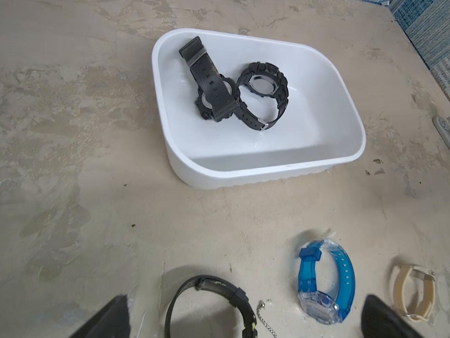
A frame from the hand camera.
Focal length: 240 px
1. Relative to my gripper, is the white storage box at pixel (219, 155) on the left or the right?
left
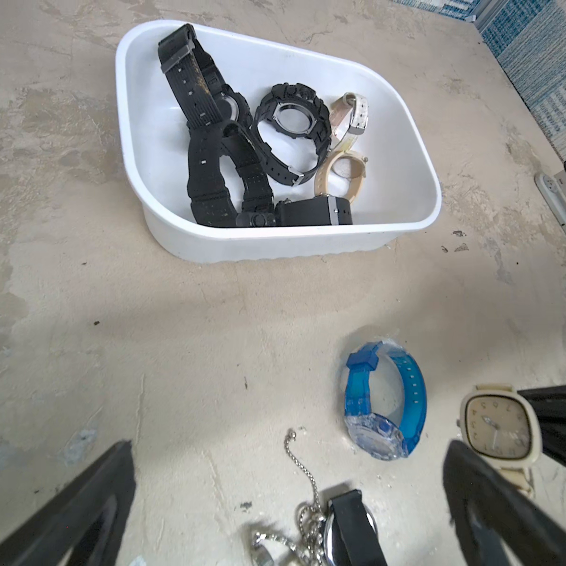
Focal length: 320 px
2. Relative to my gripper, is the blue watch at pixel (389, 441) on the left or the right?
right
